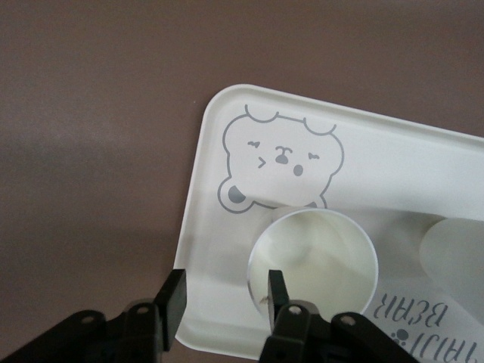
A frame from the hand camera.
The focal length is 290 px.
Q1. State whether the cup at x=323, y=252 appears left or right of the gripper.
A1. right

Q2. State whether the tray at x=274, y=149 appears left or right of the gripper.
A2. right

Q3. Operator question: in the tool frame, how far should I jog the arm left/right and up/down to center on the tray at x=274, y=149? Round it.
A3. 0.04 m to the right, 0.08 m up

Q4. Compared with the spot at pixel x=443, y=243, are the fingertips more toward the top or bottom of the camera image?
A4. bottom

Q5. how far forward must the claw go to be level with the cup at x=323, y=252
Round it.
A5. 0.07 m

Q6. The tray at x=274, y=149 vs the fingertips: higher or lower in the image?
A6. higher

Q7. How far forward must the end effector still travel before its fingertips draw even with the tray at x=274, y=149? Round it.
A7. 0.09 m

